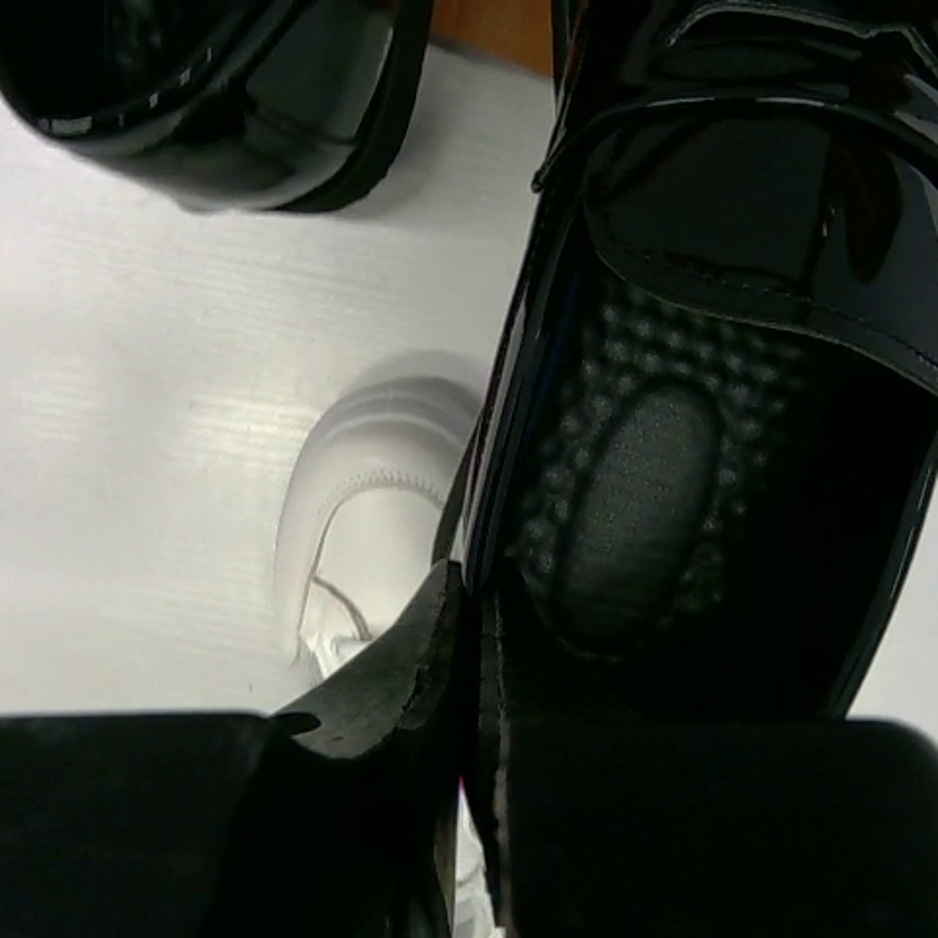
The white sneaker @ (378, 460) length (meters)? 0.11 m.
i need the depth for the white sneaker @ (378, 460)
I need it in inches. Maybe 10 in.
